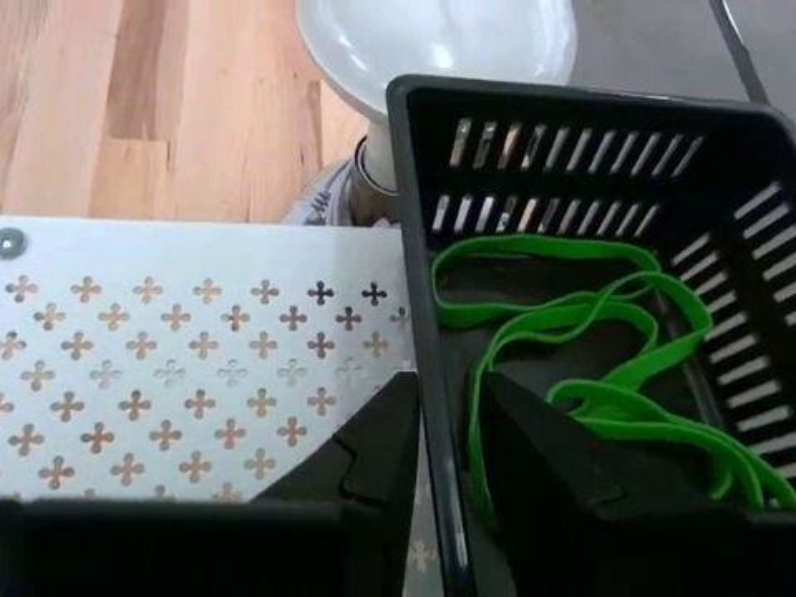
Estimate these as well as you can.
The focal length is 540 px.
My fingers need to get to the black basket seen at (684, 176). Left or right, up or down, forward or back, by how much each? In m, please. Answer in a sentence.
From the current fingertip position, the black basket is reached by moving 0.073 metres right, 0.035 metres up and 0.064 metres forward.

